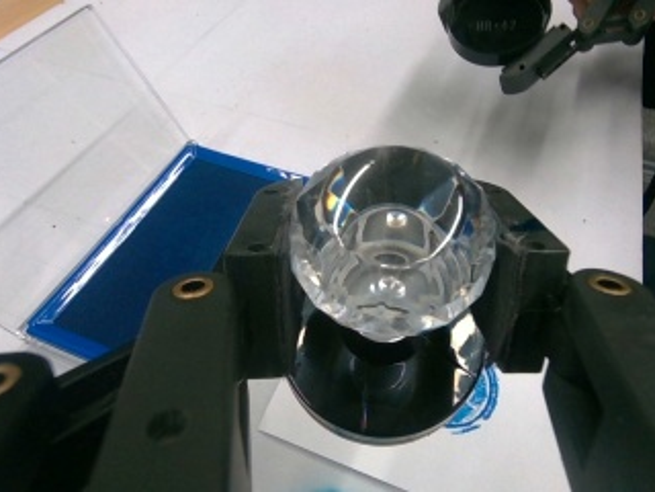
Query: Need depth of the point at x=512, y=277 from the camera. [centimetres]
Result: Somewhere near 8.0 cm.
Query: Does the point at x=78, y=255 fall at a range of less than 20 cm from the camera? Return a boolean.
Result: False
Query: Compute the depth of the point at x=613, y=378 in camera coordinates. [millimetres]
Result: Looks like 58 mm.
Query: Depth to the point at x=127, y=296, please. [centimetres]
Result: 21.5 cm or so.
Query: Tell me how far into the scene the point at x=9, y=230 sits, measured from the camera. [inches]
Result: The depth is 10.3 in.
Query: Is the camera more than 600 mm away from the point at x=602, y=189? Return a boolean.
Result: False
